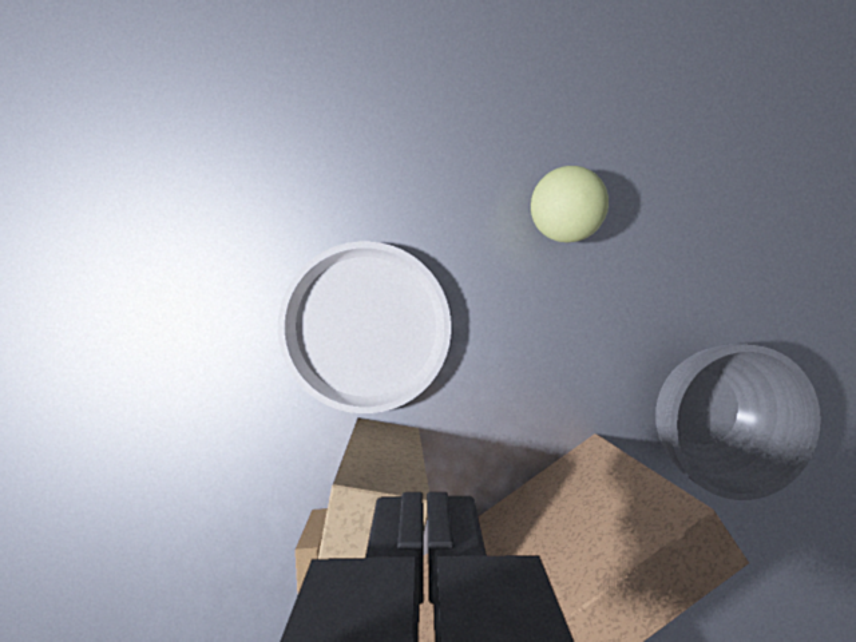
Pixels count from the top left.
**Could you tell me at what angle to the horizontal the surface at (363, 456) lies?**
approximately 90 deg

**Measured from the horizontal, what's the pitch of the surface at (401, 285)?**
approximately 0 deg

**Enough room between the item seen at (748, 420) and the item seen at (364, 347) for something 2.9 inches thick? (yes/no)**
yes

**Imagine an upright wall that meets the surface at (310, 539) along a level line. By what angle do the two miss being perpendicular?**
approximately 90 deg

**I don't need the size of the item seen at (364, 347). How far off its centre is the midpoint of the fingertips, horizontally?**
approximately 2.2 inches

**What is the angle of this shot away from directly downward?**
approximately 4 deg

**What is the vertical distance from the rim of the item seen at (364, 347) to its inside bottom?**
approximately 0.5 inches

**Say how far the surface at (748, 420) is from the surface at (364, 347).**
approximately 9.5 inches

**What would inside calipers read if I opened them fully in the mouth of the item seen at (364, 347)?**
approximately 3.6 inches

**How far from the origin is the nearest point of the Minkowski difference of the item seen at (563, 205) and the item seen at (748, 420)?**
approximately 3.6 inches

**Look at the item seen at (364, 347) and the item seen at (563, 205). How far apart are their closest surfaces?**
approximately 2.6 inches

